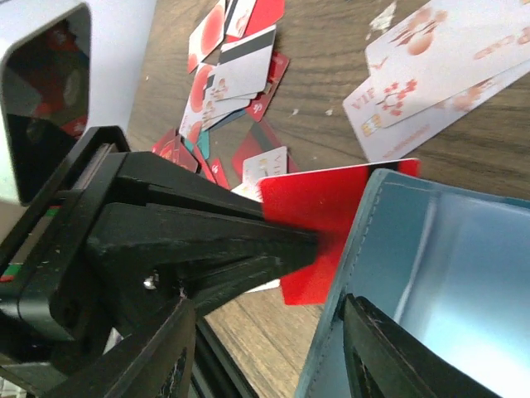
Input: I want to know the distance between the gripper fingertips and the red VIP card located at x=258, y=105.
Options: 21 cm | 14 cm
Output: 21 cm
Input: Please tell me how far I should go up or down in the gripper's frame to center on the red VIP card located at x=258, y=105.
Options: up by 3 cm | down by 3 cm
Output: up by 3 cm
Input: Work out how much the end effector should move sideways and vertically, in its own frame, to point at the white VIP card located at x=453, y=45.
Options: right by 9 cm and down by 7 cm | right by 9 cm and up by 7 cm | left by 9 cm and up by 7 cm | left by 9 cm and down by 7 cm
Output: right by 9 cm and up by 7 cm
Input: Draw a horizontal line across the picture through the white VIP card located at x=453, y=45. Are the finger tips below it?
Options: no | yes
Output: yes
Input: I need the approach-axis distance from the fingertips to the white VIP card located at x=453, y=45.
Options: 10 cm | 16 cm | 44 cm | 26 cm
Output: 10 cm
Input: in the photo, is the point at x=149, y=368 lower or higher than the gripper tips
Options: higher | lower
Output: lower
